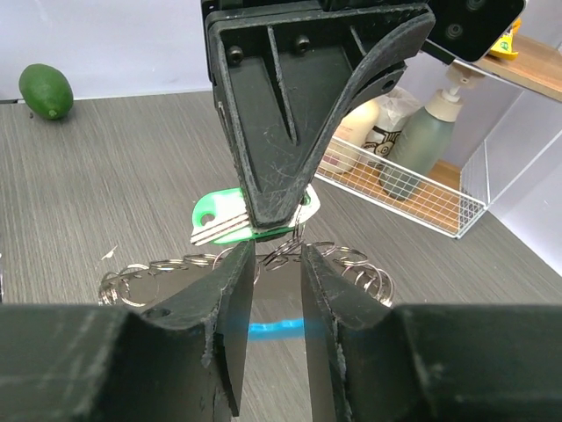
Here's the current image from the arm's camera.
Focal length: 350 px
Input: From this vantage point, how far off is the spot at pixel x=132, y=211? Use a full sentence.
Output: The spot at pixel x=132, y=211 lies at roughly 43.0 cm from the camera.
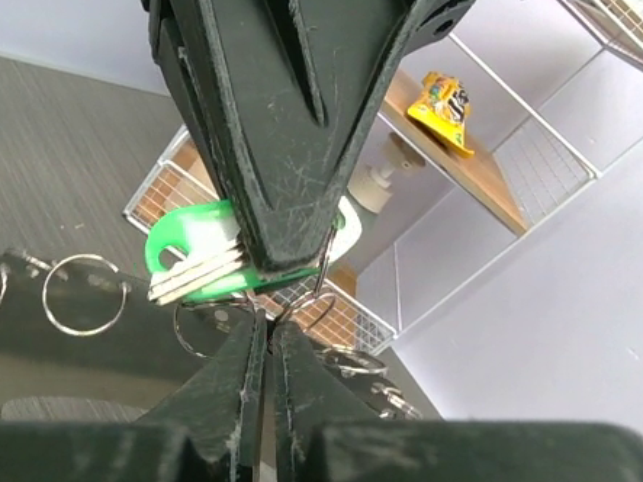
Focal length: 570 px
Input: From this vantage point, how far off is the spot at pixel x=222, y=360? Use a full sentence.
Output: The spot at pixel x=222, y=360 lies at roughly 10.7 cm from the camera.
